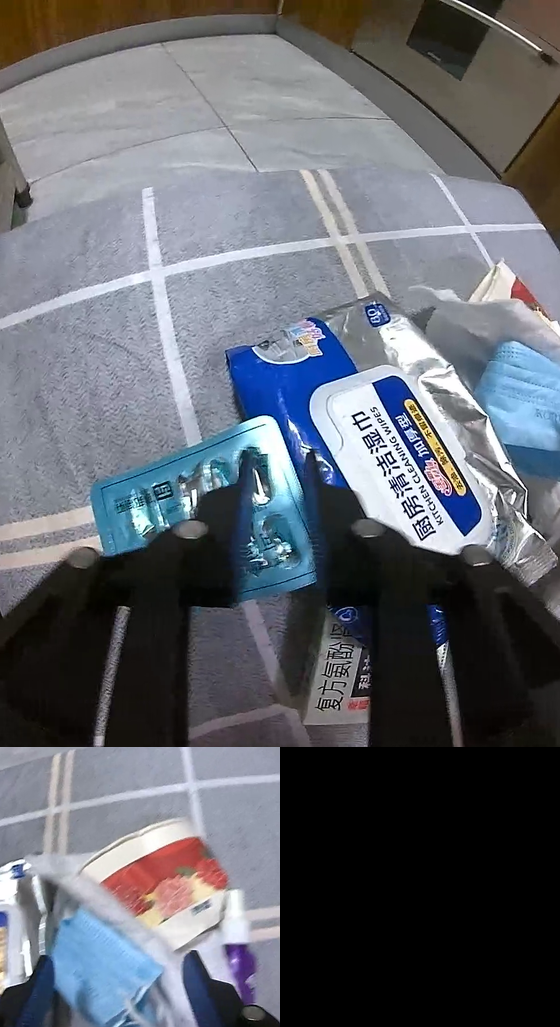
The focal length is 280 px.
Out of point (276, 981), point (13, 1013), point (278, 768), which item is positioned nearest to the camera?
point (13, 1013)

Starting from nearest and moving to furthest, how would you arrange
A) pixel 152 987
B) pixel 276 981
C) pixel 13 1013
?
pixel 13 1013, pixel 152 987, pixel 276 981

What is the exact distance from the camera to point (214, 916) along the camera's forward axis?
0.573 ft

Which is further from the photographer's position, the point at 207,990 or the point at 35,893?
the point at 35,893

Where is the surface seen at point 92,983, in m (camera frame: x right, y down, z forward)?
(-0.026, 0.054, 0.148)

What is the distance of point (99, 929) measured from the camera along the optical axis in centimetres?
15.8

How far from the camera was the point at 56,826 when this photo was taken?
0.798 feet

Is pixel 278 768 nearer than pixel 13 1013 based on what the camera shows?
No

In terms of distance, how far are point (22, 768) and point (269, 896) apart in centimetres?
27.4

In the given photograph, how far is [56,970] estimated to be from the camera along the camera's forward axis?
0.545ft

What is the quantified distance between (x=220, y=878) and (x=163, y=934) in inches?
2.22

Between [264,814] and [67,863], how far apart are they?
0.163 meters

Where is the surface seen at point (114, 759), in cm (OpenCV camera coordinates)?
(-2.3, -12.4, 25.3)

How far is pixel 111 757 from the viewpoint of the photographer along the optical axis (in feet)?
0.833

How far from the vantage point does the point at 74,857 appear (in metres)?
0.208

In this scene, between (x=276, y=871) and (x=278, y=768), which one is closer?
(x=276, y=871)

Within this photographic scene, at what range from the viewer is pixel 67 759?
0.263 meters

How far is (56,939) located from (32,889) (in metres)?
0.056

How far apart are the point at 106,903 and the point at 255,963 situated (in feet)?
0.335

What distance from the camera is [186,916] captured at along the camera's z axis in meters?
0.173

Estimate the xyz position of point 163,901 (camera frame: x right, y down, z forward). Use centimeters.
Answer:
(1.5, 0.9, 17.7)

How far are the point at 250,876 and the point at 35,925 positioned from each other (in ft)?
0.540

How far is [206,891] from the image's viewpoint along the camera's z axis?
0.591 ft
